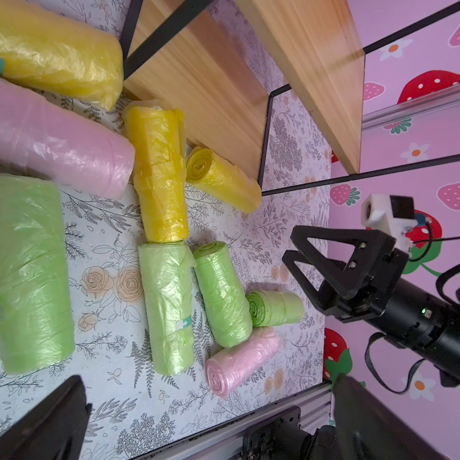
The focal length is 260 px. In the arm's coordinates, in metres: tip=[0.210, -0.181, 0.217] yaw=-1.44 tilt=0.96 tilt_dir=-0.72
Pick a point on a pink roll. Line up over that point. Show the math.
Pink roll: at (7, 125)
Going straight down, the gripper lands at: (66, 322)
Offset right in the image ≈ -0.047 m
Offset up in the image ≈ 0.134 m
Image right, in the arm's axes = (cos(yaw), sin(yaw)) = (cos(-1.44), sin(-1.44)) = (0.130, -0.991)
Image up, in the arm's axes = (-sin(yaw), cos(yaw)) = (0.991, 0.130)
Move = offset right × image right + offset up × image up = -0.047 × (0.130, -0.991) + 0.134 × (0.991, 0.130) = (0.127, 0.064) m
New position = tip + move = (0.210, -0.181) + (0.127, 0.064) = (0.337, -0.117) m
Distance to move = √(0.127² + 0.064²) = 0.142 m
Lined up before the move (within 0.02 m)? 0.142 ≥ 0.02, so no
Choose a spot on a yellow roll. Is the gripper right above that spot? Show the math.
Yellow roll: at (43, 50)
Going straight down, the gripper lands at: (66, 322)
Offset right in the image ≈ -0.028 m
Offset up in the image ≈ 0.198 m
Image right, in the arm's axes = (cos(yaw), sin(yaw)) = (cos(-1.44), sin(-1.44)) = (0.130, -0.991)
Image up, in the arm's axes = (-sin(yaw), cos(yaw)) = (0.991, 0.130)
Move = offset right × image right + offset up × image up = -0.028 × (0.130, -0.991) + 0.198 × (0.991, 0.130) = (0.193, 0.053) m
New position = tip + move = (0.210, -0.181) + (0.193, 0.053) = (0.403, -0.128) m
Distance to move = √(0.193² + 0.053²) = 0.200 m
Lined up (within 0.02 m)? 0.200 ≥ 0.02, so no
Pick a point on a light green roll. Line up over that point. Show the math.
Light green roll: at (166, 259)
Going straight down, the gripper lands at: (66, 322)
Offset right in the image ≈ 0.095 m
Offset up in the image ≈ 0.047 m
Image right, in the arm's axes = (cos(yaw), sin(yaw)) = (cos(-1.44), sin(-1.44)) = (0.130, -0.991)
Image up, in the arm's axes = (-sin(yaw), cos(yaw)) = (0.991, 0.130)
Move = offset right × image right + offset up × image up = 0.095 × (0.130, -0.991) + 0.047 × (0.991, 0.130) = (0.059, -0.088) m
New position = tip + move = (0.210, -0.181) + (0.059, -0.088) = (0.269, -0.269) m
Distance to move = √(0.059² + (-0.088)²) = 0.106 m
Lined up before the move (within 0.02 m)? 0.106 ≥ 0.02, so no
